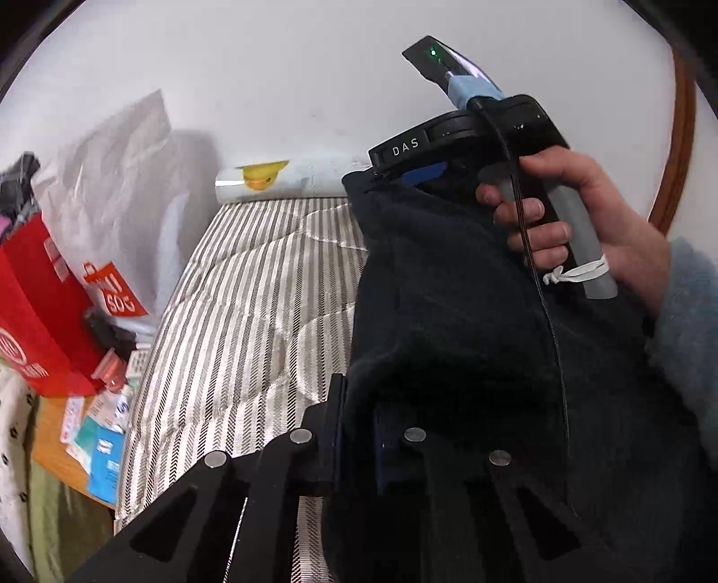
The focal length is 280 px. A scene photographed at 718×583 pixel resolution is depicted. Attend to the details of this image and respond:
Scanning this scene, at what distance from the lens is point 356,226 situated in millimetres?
255

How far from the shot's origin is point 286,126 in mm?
276

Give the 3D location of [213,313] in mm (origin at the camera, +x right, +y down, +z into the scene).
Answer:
(-96, 2, 170)

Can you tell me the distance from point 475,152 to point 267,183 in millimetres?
219

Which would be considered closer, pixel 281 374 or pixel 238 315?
pixel 281 374

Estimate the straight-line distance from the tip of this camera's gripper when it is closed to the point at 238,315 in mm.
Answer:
92

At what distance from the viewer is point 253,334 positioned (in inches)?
6.34

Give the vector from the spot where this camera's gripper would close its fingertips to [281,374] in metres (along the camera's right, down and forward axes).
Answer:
(-0.040, 0.000, 0.013)

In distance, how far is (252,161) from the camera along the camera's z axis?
30.0 cm

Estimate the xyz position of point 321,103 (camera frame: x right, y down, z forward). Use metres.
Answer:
(-0.041, -0.249, 0.261)

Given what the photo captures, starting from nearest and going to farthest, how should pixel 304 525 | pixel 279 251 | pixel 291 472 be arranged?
pixel 291 472
pixel 304 525
pixel 279 251

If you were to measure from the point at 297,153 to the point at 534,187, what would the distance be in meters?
0.276

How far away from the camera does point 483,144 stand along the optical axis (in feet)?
0.421

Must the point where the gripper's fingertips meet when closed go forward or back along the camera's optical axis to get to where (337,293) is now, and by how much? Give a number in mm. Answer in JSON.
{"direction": "forward", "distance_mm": 59}

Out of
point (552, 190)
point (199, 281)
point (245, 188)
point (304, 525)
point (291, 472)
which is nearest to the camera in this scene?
point (291, 472)

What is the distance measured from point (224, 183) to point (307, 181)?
9.8 centimetres

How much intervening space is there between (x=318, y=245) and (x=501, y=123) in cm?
17.0

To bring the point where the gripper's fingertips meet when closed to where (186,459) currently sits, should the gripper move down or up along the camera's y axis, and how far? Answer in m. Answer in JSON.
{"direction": "down", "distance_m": 0.039}

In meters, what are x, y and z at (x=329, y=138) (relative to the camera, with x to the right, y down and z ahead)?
(-0.032, -0.214, 0.294)

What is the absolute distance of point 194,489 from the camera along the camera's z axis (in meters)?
0.053

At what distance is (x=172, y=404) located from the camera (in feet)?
0.398

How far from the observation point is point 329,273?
0.204 meters

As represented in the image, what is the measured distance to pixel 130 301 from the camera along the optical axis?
0.249 metres

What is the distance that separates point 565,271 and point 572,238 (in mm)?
23

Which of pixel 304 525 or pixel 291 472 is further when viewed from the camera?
pixel 304 525

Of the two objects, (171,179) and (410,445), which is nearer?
(410,445)

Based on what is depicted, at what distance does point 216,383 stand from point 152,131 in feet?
0.908
